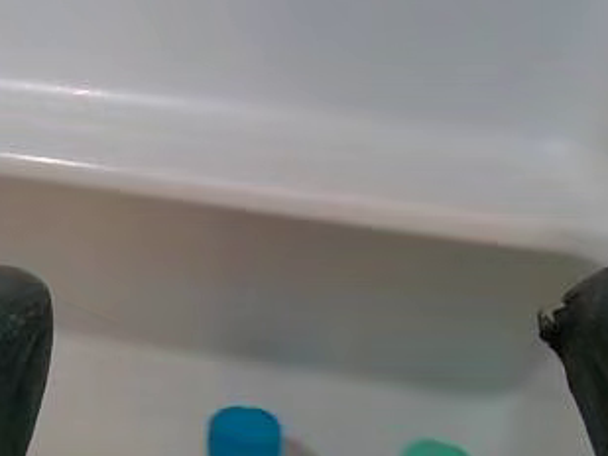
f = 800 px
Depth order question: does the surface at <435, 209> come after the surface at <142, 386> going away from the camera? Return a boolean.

false

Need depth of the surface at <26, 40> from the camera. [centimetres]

Around 27.3 cm.

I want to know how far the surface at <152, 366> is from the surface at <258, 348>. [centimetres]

About 4.6 cm apart.

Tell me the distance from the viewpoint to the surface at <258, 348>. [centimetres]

That's 30.1 cm.

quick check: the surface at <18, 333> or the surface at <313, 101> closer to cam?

It looks like the surface at <18, 333> is nearer.

